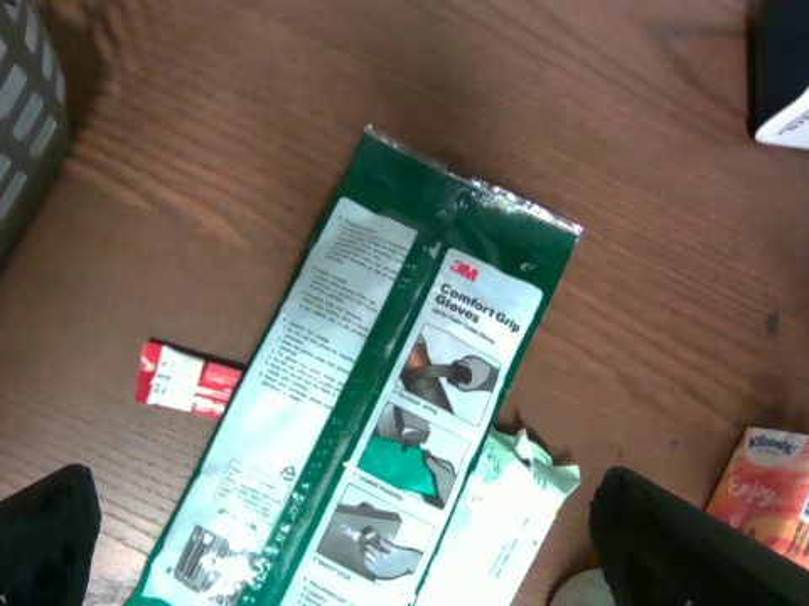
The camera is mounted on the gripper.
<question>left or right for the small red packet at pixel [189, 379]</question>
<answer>Left</answer>
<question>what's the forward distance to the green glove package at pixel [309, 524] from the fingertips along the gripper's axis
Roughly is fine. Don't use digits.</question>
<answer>Thirteen centimetres</answer>
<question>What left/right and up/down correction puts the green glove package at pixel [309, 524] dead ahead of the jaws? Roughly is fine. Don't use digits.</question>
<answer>Left: two centimetres; down: sixteen centimetres</answer>
